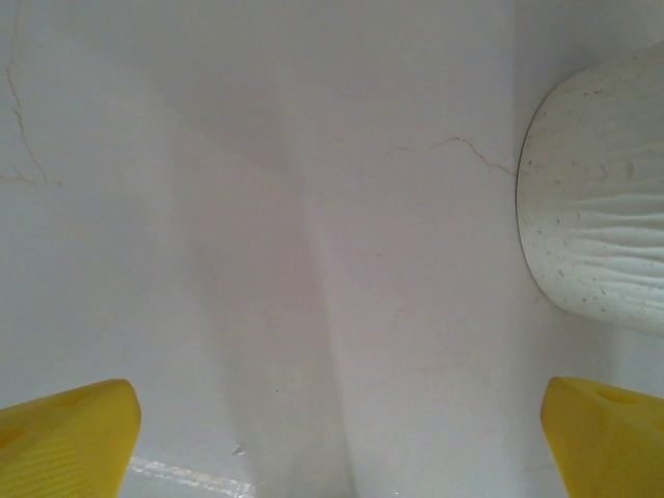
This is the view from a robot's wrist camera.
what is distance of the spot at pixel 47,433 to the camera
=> 6.8 centimetres, roughly.
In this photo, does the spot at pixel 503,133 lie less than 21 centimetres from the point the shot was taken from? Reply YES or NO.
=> NO.
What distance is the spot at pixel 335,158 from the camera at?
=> The camera is 24.4 centimetres from the spot at pixel 335,158.
